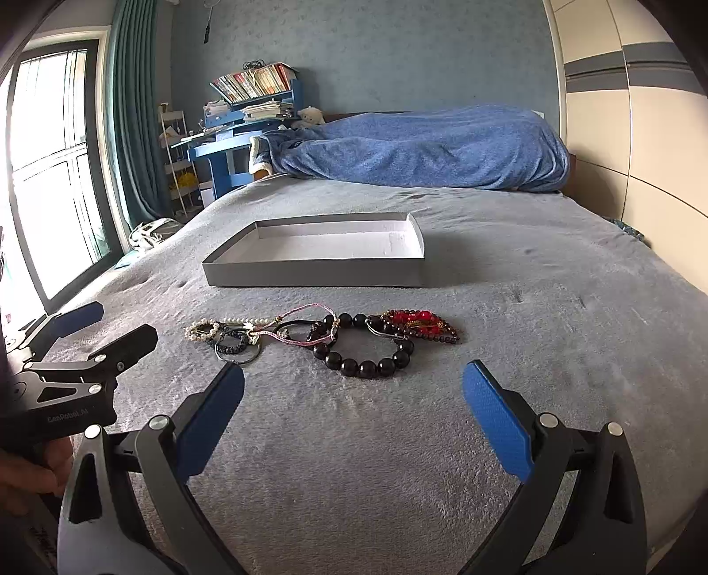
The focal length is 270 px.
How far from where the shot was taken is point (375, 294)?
0.310m

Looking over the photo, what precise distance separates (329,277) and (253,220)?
1.354 ft

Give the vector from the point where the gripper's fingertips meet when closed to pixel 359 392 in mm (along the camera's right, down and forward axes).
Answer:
(5, 40, 64)

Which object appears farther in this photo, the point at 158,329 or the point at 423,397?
the point at 158,329

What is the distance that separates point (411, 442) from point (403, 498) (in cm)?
4.0

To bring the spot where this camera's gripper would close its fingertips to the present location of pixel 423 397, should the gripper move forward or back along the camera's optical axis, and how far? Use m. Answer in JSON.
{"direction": "forward", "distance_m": 0.054}

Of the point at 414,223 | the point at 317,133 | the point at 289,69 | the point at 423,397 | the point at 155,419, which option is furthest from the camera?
the point at 289,69

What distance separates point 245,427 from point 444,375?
0.155m

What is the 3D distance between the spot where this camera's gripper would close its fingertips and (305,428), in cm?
7.6

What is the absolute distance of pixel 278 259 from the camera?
41.2cm

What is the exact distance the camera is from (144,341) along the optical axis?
0.429 feet

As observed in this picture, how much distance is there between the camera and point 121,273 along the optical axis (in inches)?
15.46

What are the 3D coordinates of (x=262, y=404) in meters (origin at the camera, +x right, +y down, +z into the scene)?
(-0.066, 0.086, 0.185)

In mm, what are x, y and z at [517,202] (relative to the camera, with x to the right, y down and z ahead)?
(517, -274, 701)

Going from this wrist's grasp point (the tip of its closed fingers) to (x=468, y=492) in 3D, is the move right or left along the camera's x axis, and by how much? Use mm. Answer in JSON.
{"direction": "right", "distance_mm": 68}

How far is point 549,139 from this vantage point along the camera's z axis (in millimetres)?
752

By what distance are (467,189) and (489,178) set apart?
0.392 ft

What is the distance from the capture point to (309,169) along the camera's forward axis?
1077 mm

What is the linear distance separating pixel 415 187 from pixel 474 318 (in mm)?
858

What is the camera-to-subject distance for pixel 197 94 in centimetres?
157.5

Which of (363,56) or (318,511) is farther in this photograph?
(363,56)

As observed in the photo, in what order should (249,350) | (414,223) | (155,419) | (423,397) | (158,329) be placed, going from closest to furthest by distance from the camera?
(155,419) < (423,397) < (249,350) < (158,329) < (414,223)

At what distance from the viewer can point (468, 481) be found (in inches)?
4.76

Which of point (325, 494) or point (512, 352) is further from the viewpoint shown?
point (512, 352)

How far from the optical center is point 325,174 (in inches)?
42.46

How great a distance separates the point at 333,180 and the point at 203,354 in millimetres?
994

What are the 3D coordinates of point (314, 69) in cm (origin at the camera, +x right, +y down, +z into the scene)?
(-25.6, -156.2, 144.7)
